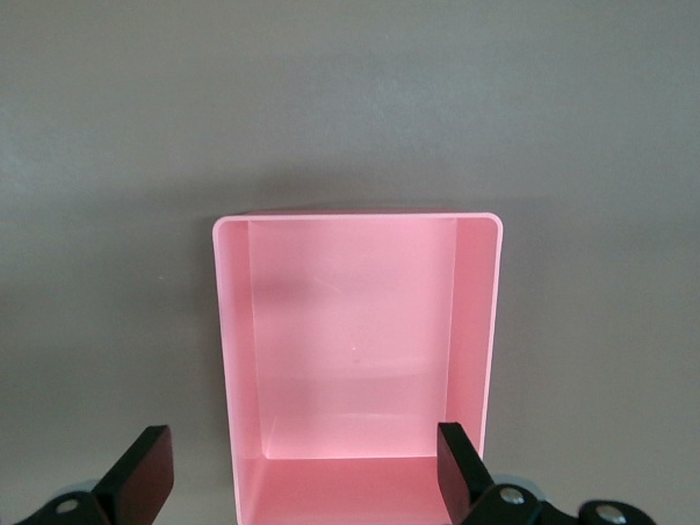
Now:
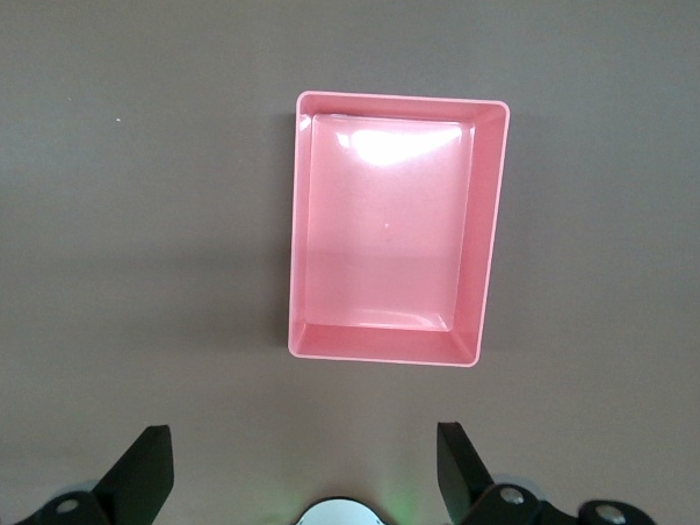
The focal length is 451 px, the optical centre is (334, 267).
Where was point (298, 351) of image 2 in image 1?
[251, 524]
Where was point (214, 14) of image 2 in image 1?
[104, 101]
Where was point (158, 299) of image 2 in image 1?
[82, 445]
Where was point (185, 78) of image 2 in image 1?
[78, 184]
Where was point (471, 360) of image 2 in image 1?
hidden
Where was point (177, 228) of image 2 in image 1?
[93, 364]
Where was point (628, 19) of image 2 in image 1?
[647, 74]
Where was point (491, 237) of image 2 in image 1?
[485, 383]
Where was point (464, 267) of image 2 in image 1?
[453, 391]
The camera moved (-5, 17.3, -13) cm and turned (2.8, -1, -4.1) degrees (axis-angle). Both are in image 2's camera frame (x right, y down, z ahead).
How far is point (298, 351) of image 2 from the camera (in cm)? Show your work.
Match in image 1: (251, 524)
Lens distortion: small
With the camera's turn undone = (251, 524) rotated by (-2.8, 1, 4.1) degrees = (237, 546)
Disparity in y = 546 - 351 = 195 px
Pixels from centre = 546 - 267 = 279 px
Depth = (focal length * move down - pixels from centre * move ahead) / disparity = (451 * 17.3 - 279 * (-13)) / 195 = (7802.3 - (-3627)) / 195 = 11429.3 / 195 = 58.6 cm
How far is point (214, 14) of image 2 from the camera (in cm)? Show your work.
Match in image 1: (104, 101)
Lens distortion: small
With the camera's turn undone = (104, 101) rotated by (-2.8, 1, 4.1) degrees = (129, 112)
Disparity in y = 112 - 14 = 98 px
Pixels from centre = 112 - 267 = -155 px
Depth = (focal length * move down - pixels from centre * move ahead) / disparity = (451 * 17.3 - (-155) * (-13)) / 98 = (7802.3 - 2015) / 98 = 5787.3 / 98 = 59.1 cm
